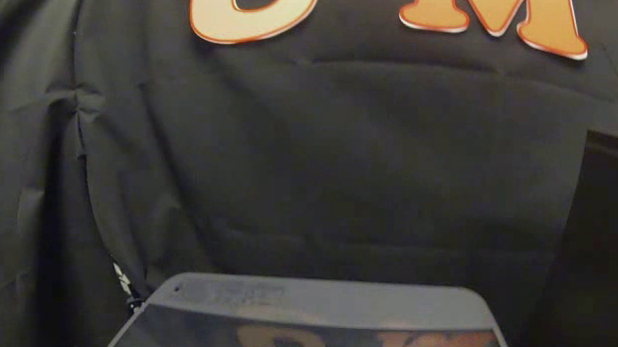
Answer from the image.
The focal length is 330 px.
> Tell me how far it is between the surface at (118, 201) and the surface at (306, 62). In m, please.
0.547 m
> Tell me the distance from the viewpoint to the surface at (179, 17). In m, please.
0.610 m
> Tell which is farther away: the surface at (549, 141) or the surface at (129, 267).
the surface at (129, 267)
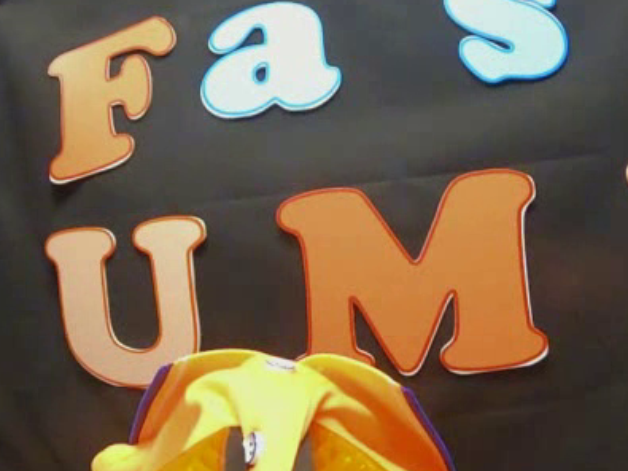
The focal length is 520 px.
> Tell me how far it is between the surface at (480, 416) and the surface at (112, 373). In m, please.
0.602 m
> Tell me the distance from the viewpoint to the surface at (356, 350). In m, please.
0.733 m
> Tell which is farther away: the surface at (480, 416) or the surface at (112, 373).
the surface at (112, 373)
